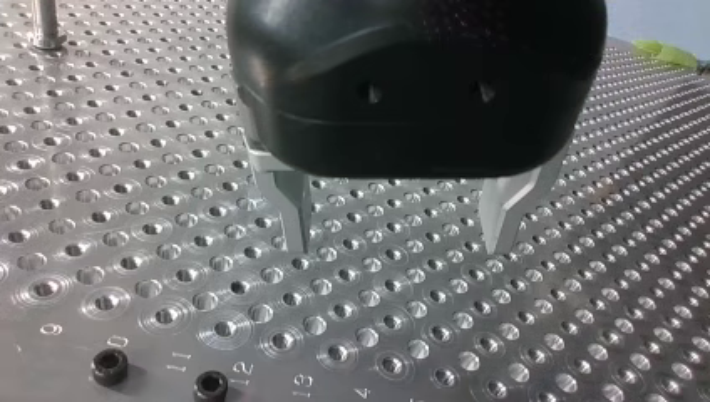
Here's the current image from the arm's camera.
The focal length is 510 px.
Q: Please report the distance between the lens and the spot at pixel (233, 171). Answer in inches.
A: approximately 9.8 inches
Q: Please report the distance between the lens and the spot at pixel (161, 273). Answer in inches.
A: approximately 7.4 inches
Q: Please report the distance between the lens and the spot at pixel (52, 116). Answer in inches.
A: approximately 9.6 inches
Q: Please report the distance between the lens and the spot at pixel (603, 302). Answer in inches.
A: approximately 9.6 inches
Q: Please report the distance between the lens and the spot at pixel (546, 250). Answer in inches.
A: approximately 10.5 inches
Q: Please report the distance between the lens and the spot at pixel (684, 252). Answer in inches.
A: approximately 11.8 inches
